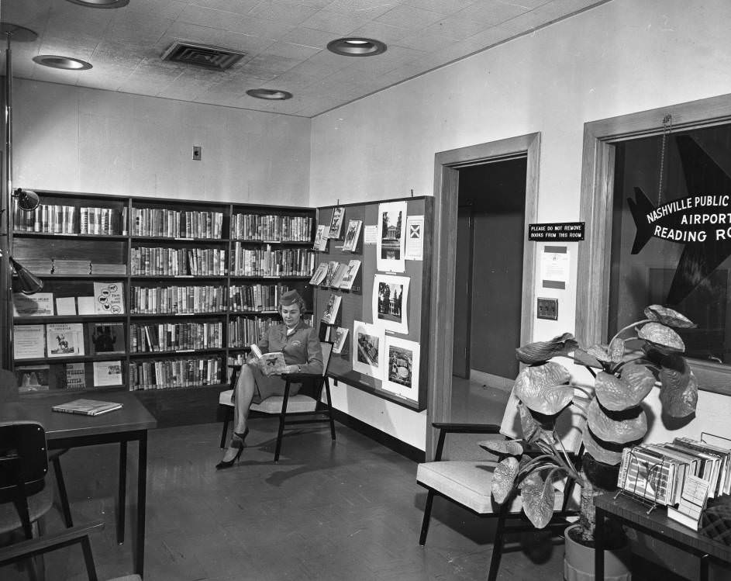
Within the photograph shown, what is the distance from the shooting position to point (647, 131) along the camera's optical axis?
3.47 m

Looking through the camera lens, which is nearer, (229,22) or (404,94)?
(229,22)

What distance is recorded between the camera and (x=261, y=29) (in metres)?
4.46

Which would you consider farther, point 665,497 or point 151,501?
point 151,501

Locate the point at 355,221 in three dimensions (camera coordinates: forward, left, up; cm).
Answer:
(622, 10, 66)

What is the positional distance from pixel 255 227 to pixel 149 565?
13.1ft

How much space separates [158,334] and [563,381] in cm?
447

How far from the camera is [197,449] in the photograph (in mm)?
5605

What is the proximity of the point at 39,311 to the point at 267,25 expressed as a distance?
3.43 m

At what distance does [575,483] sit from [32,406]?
9.97 ft

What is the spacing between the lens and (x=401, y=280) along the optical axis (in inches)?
215

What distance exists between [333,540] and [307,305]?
11.9 ft

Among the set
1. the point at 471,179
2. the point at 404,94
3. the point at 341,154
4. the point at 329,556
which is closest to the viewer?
the point at 329,556

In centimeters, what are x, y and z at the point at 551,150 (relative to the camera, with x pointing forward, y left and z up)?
(409, -117, 88)

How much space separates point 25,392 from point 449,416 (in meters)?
3.67

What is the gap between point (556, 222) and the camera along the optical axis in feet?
13.3

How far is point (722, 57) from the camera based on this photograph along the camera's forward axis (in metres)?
3.12

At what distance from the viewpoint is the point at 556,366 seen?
311 centimetres

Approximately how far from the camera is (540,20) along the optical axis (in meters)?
4.06

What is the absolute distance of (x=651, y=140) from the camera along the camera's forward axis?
3.56 meters

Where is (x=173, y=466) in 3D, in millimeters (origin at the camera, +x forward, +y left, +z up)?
(5133, 1511, -1383)

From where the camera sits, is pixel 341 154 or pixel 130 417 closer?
pixel 130 417

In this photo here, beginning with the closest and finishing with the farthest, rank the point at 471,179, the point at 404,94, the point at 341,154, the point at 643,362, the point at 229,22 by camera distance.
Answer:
the point at 643,362, the point at 229,22, the point at 404,94, the point at 341,154, the point at 471,179
